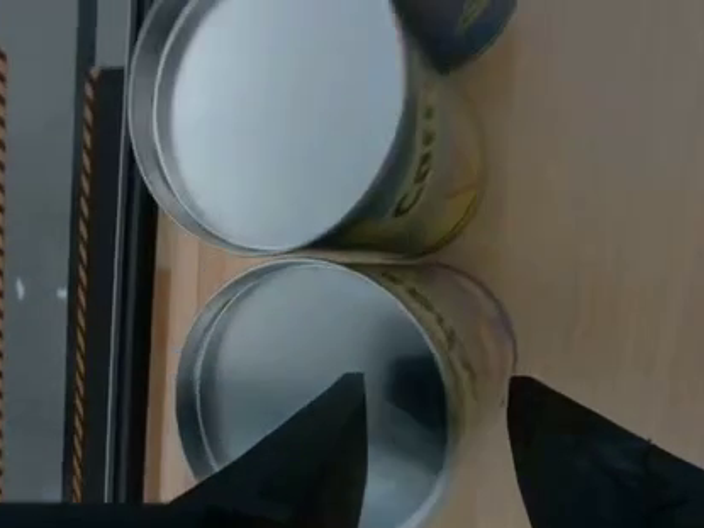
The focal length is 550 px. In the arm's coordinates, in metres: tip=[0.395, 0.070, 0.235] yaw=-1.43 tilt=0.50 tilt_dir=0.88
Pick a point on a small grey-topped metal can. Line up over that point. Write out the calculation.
Small grey-topped metal can: pixel (457, 26)
Going straight down, the gripper lands at: (449, 406)
Gap right in the picture ≈ -0.012 m
Gap up in the picture ≈ 0.108 m
Picture right, in the arm's axes = (cos(yaw), sin(yaw)) = (cos(-1.43), sin(-1.43)) = (0.140, -0.990)
Picture up, in the arm's axes = (-sin(yaw), cos(yaw)) = (0.990, 0.140)
Move = gap right · picture right + gap up · picture up = -0.012 · (0.140, -0.990) + 0.108 · (0.990, 0.140) = (0.105, 0.027) m
Goal = tip + move = (0.395, 0.070) + (0.105, 0.027) = (0.500, 0.097) m
Distance to move = √(0.105² + 0.027²) = 0.108 m
Lined up to begin with (within 0.02 m)? 0.108 ≥ 0.02, so no
